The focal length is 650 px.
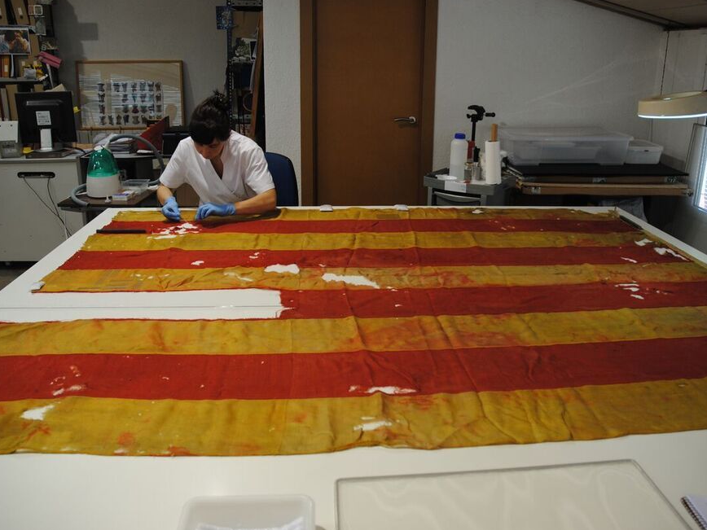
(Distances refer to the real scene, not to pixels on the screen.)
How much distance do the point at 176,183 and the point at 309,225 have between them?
88 cm

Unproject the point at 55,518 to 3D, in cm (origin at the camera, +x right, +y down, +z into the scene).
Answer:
(-50, 42, 110)

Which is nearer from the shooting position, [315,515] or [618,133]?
[315,515]

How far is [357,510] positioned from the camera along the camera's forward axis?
111 cm

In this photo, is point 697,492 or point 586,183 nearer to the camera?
point 697,492

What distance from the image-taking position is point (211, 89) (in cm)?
566

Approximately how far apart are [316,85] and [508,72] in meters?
1.23

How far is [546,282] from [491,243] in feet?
1.30

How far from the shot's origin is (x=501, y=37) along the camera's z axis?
4018 millimetres

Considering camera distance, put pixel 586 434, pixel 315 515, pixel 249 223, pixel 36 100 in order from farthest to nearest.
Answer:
pixel 36 100 → pixel 249 223 → pixel 586 434 → pixel 315 515

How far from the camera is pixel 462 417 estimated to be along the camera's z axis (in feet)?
4.39

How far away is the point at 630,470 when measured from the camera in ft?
3.91

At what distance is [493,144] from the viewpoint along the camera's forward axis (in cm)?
339

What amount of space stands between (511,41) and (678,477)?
11.1 ft

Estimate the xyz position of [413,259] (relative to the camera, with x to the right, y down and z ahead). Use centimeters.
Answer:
(21, -2, 222)

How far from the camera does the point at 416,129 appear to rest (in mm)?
4210

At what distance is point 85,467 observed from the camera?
121 centimetres

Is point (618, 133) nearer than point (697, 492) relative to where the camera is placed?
No

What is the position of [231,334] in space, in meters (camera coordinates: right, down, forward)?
(-0.31, 0.18, 1.67)

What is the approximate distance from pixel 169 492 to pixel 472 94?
3.48 metres

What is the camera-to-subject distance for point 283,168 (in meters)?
3.20

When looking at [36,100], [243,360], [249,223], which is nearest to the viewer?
[243,360]

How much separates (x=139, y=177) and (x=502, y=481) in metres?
3.89
